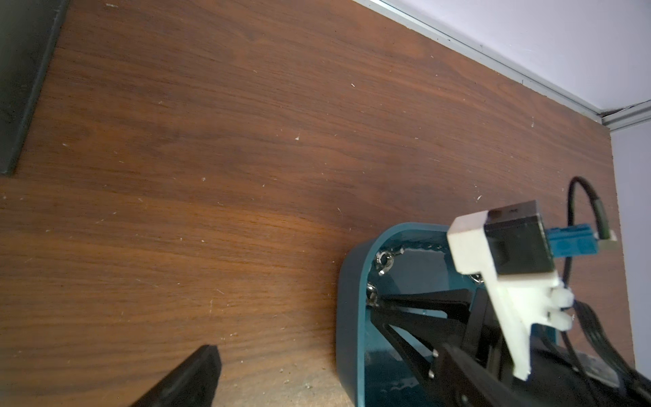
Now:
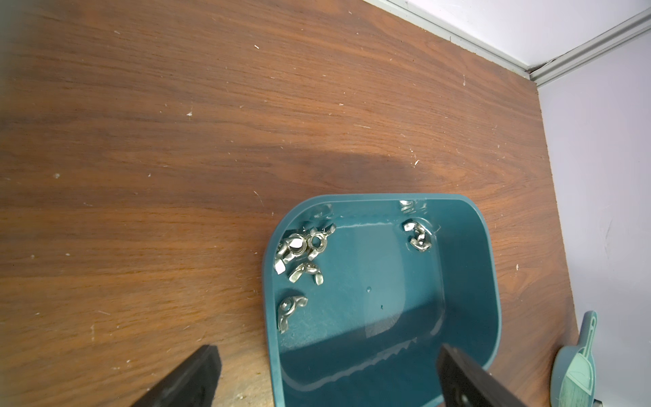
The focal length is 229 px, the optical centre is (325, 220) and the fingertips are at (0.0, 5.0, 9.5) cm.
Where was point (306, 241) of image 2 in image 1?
[380, 258]
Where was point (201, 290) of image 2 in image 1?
[288, 286]
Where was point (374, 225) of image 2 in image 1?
[435, 252]
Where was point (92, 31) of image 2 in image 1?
[239, 70]
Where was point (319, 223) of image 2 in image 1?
[392, 243]
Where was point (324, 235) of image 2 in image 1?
[392, 254]
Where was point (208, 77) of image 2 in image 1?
[313, 109]
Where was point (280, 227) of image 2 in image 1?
[377, 243]
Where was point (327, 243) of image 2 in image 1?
[393, 262]
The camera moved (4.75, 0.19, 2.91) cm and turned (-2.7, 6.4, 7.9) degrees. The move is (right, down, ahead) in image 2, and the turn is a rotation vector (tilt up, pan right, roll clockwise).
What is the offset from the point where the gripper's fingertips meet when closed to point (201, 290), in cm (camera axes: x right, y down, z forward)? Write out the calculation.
Same point in image 1: (288, 286)
Lens distortion: small
Without the rotation = (288, 286) rotated by (2.7, -6.4, -7.9) degrees = (271, 282)
Parallax in x = 271 - 201 = 70 px
Pixels from centre = 271 - 325 = -54 px
Depth = (focal length * move right - pixels from centre * move ahead) / parallax = (229 * 4.75 - (-54) * 2.91) / 70 = (1087.75 - (-157.14)) / 70 = 1244.89 / 70 = 17.8 cm
Right of the camera ≈ -9.7 cm
Down from the camera ≈ 5.1 cm
From the fingertips = (right, down, depth) - fingertips = (-9.7, 5.1, 17.8) - (0.0, 5.0, 9.5) = (-9.7, 0.1, 8.3) cm
Between the fingers? no
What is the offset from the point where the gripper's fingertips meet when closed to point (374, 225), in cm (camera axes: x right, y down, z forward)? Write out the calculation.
Same point in image 1: (435, 252)
Lens distortion: small
Without the rotation = (435, 252) rotated by (2.7, -6.4, -7.9) degrees = (407, 227)
Parallax in x = 407 - 374 = 33 px
Pixels from centre = 407 - 325 = 82 px
Depth = (focal length * move right - pixels from centre * move ahead) / parallax = (229 * 4.75 - 82 * 2.91) / 33 = (1087.75 - 238.62) / 33 = 849.13 / 33 = 25.7 cm
Right of the camera = (x - centre x) * depth / focal length = (374 - 325) * 25.7 / 229 = 5.5 cm
Down from the camera = (y - centre y) * depth / focal length = (225 - 220) * 25.7 / 229 = 0.6 cm
From the fingertips = (right, down, depth) - fingertips = (5.5, 0.6, 25.7) - (0.0, 5.0, 9.5) = (5.5, -4.4, 16.2) cm
Between the fingers? no
